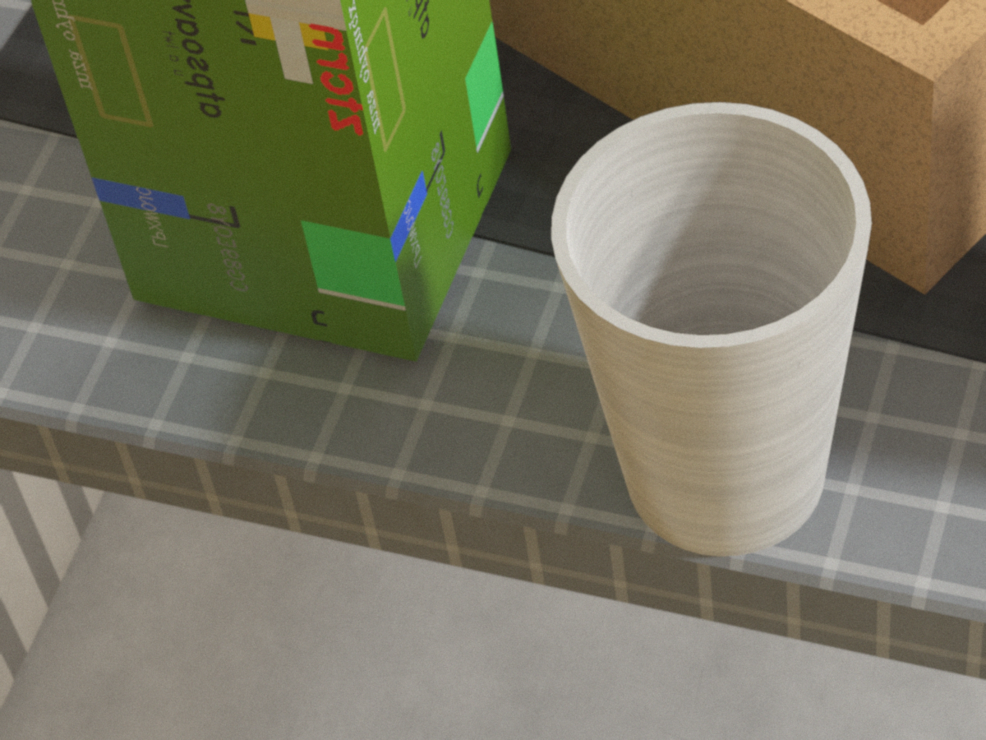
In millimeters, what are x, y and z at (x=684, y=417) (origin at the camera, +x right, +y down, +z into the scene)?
(40, 10, 545)

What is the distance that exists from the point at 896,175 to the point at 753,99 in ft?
0.14

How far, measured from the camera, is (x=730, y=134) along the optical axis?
56.0 cm

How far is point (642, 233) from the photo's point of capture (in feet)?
1.89

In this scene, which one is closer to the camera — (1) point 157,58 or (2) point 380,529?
(1) point 157,58

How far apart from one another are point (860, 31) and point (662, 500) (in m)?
0.11

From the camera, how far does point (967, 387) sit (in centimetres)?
61.9

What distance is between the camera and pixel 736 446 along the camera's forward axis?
0.55 m

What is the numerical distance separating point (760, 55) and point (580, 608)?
0.94m

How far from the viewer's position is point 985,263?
639 millimetres

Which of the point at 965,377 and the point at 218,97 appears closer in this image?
the point at 218,97

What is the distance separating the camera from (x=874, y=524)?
1.965 ft

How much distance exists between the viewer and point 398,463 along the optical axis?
62.3 centimetres

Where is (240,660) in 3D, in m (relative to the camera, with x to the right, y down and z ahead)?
(-0.148, 0.170, 1.540)

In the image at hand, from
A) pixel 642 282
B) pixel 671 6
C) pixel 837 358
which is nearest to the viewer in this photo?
pixel 837 358

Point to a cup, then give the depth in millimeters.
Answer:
[711,265], 589 millimeters

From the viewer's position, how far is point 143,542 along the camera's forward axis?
5.243 ft

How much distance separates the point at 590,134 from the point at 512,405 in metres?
0.09
